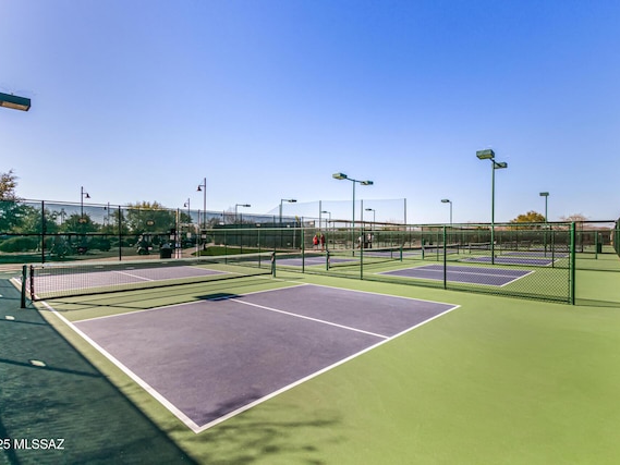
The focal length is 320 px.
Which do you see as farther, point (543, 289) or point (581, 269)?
point (581, 269)

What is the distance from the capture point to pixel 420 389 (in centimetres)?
410

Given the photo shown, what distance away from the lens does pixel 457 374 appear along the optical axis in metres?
4.55

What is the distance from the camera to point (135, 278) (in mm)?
14881

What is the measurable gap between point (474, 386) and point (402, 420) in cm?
144

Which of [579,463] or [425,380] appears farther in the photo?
[425,380]

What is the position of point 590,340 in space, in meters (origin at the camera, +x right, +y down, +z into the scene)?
(5.48, 2.11, 6.01)

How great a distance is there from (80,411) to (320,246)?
32.4 meters

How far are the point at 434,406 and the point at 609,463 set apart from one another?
1.53 m

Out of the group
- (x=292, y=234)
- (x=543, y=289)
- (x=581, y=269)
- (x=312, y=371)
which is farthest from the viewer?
(x=292, y=234)

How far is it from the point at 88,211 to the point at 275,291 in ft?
75.0

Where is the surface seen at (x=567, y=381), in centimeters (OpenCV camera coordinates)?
(359, 209, 430)

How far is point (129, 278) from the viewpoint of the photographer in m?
14.9

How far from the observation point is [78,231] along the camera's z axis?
86.2ft

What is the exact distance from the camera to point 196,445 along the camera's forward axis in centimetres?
303

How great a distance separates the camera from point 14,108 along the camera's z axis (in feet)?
27.4

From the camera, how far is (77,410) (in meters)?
3.69

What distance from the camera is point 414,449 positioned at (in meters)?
2.94

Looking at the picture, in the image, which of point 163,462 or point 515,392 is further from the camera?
point 515,392

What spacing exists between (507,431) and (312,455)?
2.04m

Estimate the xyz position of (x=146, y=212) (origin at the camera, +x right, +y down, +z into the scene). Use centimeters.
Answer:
(-1785, -212, 3526)

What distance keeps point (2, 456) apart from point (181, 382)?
5.71 feet

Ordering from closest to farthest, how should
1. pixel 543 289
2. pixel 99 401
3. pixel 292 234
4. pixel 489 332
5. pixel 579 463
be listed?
pixel 579 463
pixel 99 401
pixel 489 332
pixel 543 289
pixel 292 234
